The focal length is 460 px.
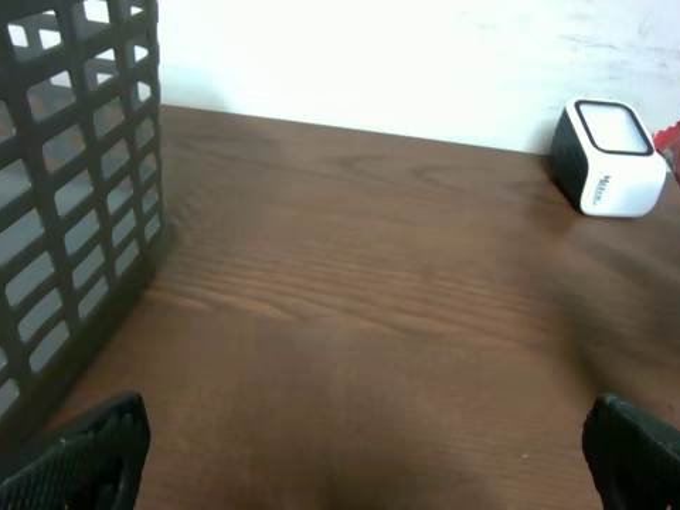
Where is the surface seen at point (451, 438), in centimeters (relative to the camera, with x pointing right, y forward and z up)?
(6.4, 26.2, -10.6)

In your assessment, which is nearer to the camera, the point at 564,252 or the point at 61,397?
the point at 61,397

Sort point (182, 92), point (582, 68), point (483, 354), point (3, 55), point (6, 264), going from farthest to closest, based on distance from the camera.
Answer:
point (182, 92) → point (582, 68) → point (483, 354) → point (6, 264) → point (3, 55)

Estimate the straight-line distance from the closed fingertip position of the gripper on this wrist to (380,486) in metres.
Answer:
0.17

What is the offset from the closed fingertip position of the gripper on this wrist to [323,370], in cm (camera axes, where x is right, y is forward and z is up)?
(-1.4, 20.0, -4.0)

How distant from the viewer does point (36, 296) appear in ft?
0.69

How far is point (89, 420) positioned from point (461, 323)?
0.29 m

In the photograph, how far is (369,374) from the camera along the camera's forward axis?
11.58 inches

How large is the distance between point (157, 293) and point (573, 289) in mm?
331

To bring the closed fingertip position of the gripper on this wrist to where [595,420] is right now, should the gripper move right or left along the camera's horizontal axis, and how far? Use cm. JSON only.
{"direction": "right", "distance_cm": 4.7}

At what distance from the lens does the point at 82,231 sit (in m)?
0.24

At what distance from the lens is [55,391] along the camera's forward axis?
0.26 metres

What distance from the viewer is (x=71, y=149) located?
21.7 cm

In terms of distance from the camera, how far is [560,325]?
0.34m

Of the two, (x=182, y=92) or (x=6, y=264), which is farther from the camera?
(x=182, y=92)

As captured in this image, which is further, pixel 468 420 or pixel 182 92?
pixel 182 92

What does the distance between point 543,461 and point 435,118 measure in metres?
0.44

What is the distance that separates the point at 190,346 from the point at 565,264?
322mm

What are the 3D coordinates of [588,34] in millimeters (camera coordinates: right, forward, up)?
(281, 502, 249)

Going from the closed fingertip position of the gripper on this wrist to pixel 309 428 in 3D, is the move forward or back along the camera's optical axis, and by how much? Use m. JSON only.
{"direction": "forward", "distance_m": 0.166}

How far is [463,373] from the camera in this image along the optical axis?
30.1cm

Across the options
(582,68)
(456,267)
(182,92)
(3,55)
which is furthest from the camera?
(182,92)

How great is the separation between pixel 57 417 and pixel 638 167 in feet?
1.71

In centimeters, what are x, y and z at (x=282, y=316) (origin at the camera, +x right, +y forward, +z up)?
(-4.0, 33.0, -4.4)

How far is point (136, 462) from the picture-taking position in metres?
0.10

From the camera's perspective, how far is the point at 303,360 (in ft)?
0.98

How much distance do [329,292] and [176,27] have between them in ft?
1.36
